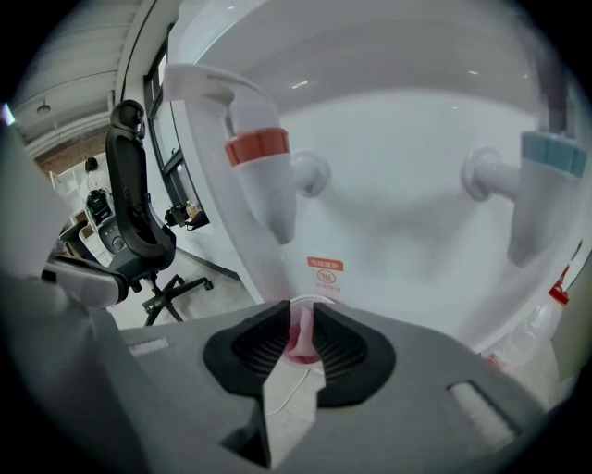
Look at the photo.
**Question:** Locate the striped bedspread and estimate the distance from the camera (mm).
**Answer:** I can't find the striped bedspread in this picture.

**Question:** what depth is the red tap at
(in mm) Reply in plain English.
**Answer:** Its depth is about 42 millimetres.

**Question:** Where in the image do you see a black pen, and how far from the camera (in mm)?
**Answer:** The camera can't see the black pen from here.

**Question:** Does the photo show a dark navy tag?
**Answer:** No

